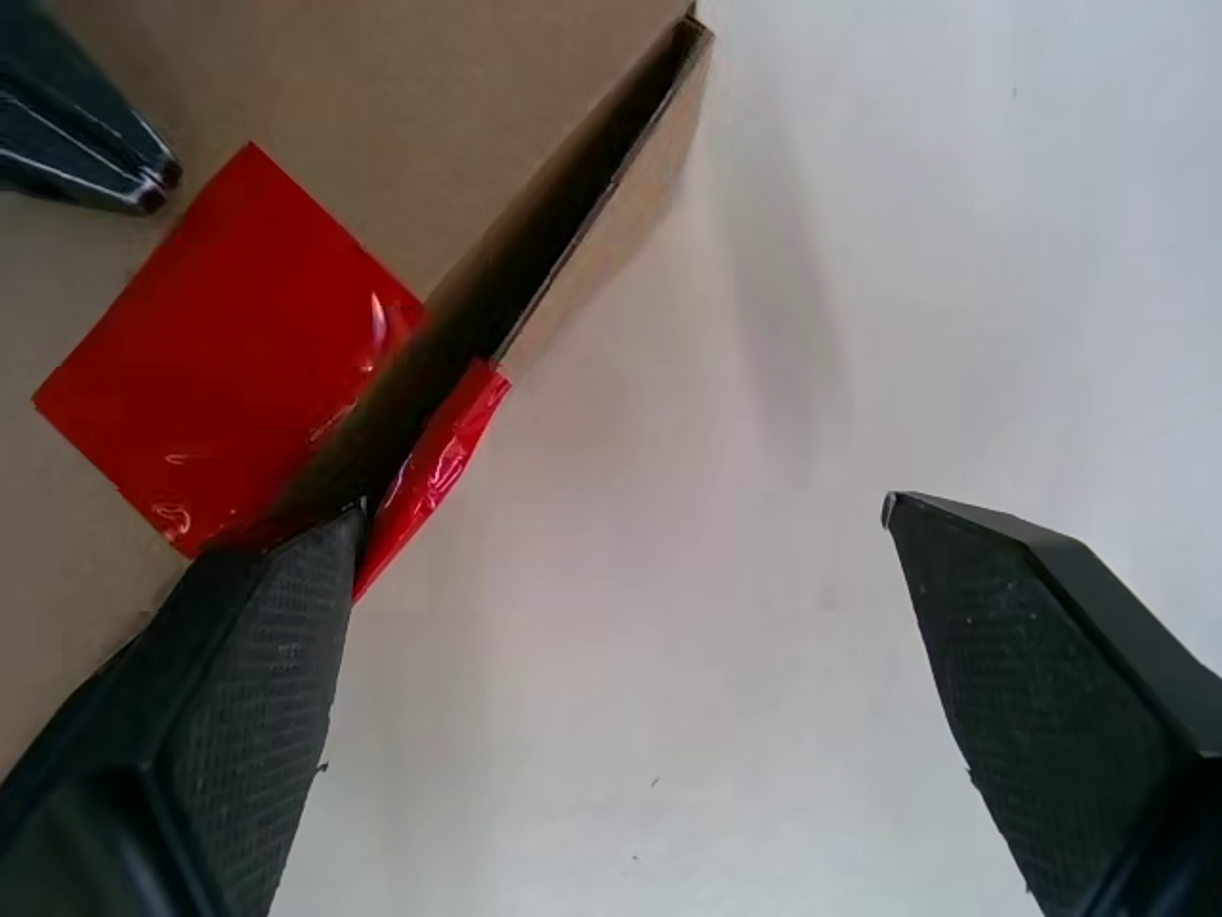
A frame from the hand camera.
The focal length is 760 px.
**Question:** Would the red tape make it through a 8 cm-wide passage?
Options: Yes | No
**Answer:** Yes

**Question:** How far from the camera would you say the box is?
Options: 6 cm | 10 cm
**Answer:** 10 cm

